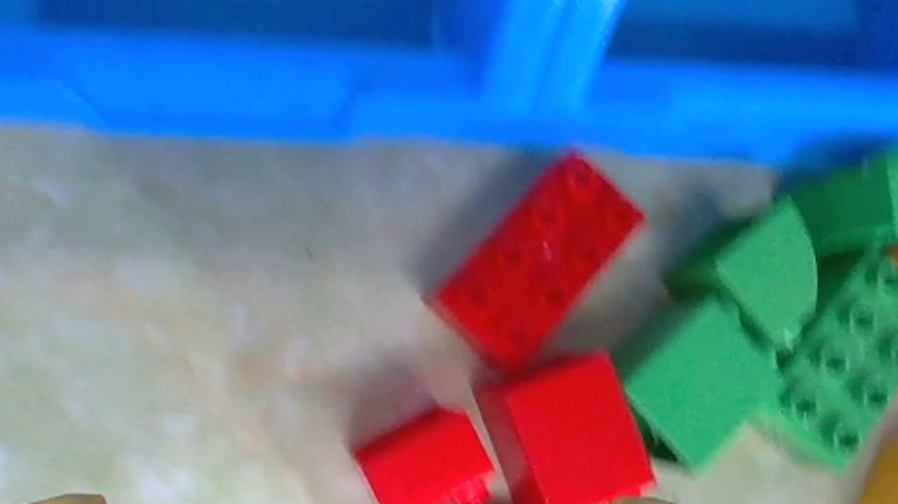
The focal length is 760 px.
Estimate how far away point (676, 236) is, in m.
0.246
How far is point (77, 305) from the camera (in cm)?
22.4
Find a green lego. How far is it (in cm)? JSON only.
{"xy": [758, 265], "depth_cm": 21.4}
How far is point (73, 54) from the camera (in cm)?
17.7
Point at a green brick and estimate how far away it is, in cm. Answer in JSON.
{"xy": [874, 328], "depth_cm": 22.3}
